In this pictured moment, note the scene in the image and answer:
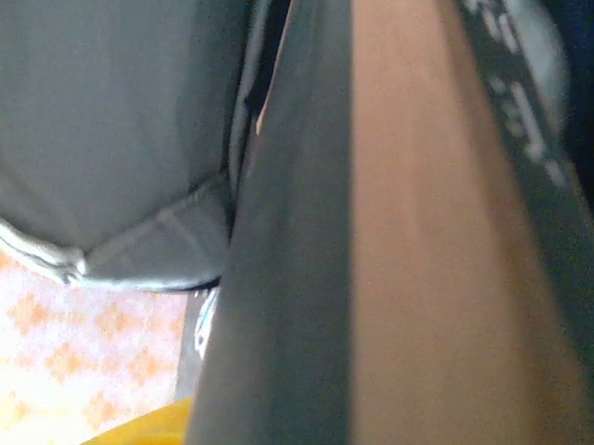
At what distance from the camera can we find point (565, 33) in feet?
0.678

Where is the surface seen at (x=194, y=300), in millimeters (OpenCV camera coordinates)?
(-154, 117, 698)

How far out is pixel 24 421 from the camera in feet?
2.176

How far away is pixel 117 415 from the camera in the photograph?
0.730 meters

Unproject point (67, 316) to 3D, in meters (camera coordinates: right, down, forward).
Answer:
(-0.355, 0.144, 0.708)

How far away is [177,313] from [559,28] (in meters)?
0.710

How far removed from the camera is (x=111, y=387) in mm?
730

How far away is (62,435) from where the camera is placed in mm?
687

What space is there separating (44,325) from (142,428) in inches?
28.51

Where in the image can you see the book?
(417,308)

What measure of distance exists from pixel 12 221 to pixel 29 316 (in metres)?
0.574

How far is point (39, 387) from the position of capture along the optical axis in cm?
67.8

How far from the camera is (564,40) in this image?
206mm

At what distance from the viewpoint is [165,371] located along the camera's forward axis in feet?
2.542
